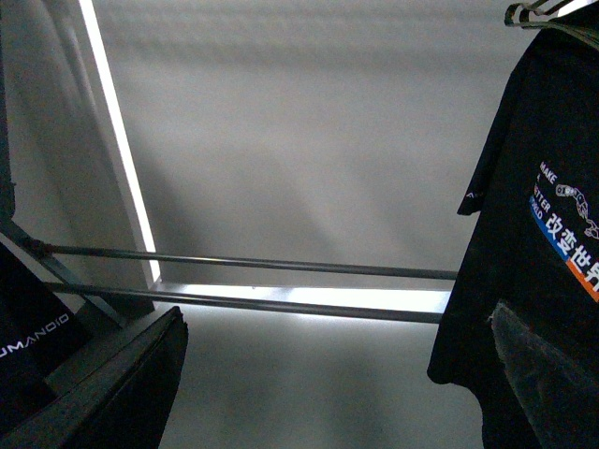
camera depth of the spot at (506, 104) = 61.1 cm.
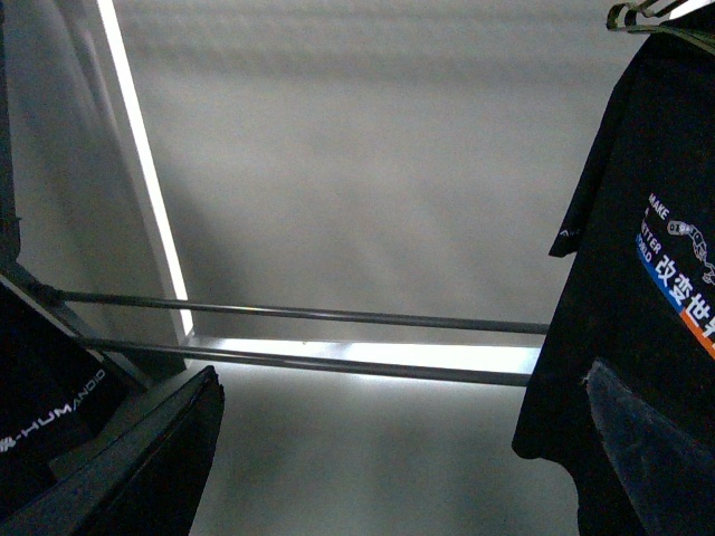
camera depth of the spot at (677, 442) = 7.4 cm.
